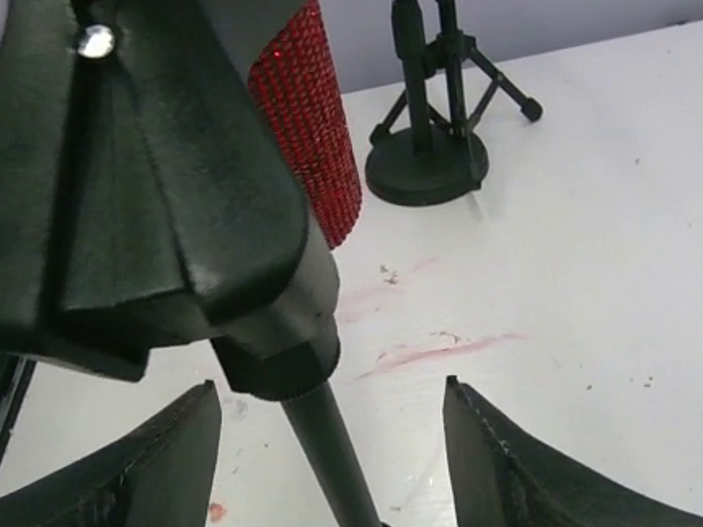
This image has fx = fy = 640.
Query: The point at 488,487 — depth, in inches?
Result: 3.8 in
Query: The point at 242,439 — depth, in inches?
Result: 15.9 in
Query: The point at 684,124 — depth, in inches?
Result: 22.3 in
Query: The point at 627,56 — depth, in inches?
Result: 26.5 in
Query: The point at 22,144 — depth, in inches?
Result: 2.7 in
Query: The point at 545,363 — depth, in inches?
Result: 15.9 in
